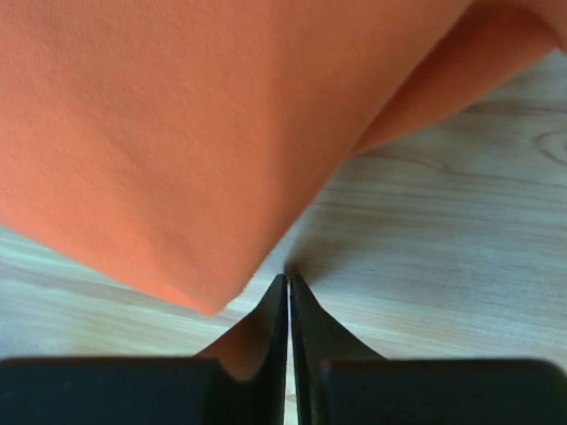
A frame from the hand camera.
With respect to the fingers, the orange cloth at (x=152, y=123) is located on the left.
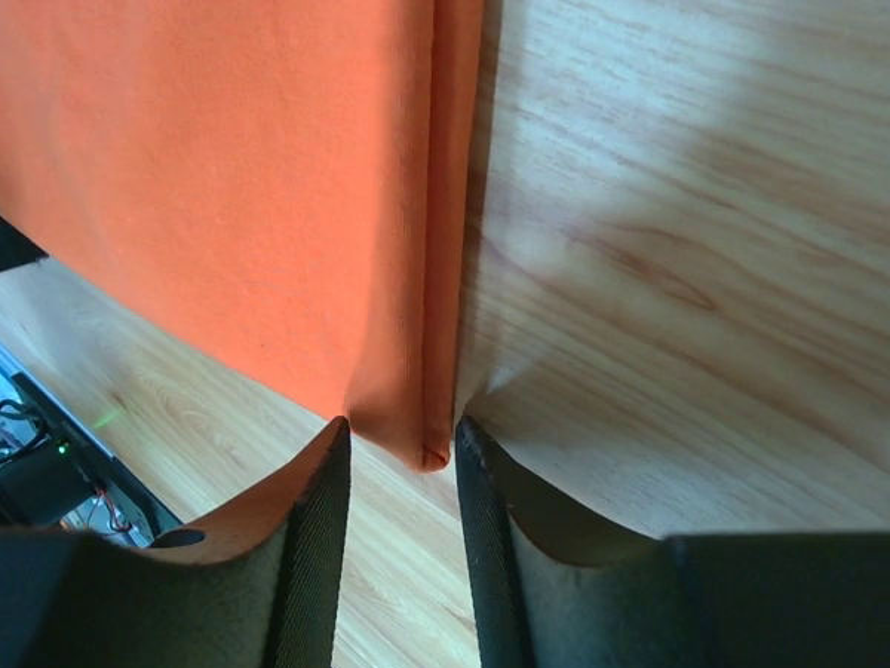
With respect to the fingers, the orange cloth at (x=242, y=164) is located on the left.
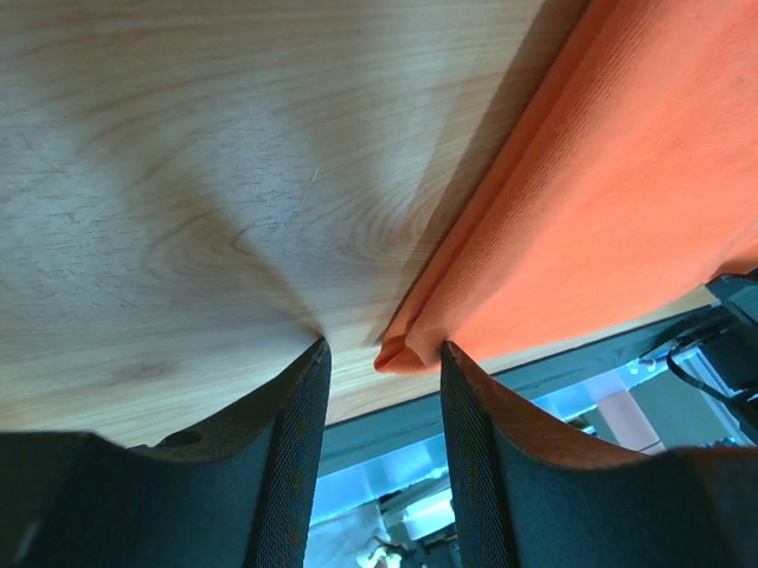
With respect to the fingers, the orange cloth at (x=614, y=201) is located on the right.
